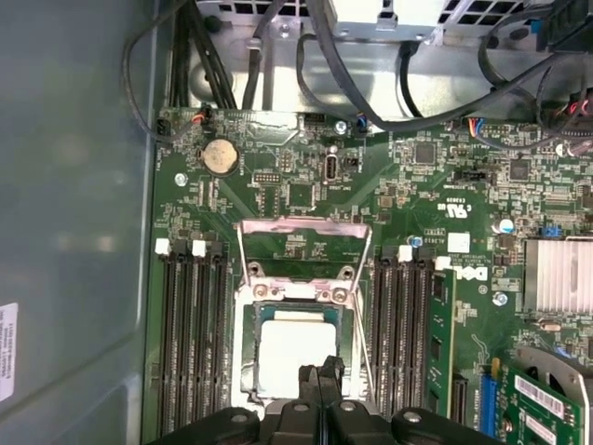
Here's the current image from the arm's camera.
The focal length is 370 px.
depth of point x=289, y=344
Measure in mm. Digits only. 211
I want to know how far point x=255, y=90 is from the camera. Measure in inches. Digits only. 9.5
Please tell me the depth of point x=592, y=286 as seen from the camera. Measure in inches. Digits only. 8.3
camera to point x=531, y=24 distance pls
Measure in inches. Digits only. 8.8
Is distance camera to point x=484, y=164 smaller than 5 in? no
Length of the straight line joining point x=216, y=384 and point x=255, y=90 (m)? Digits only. 0.185
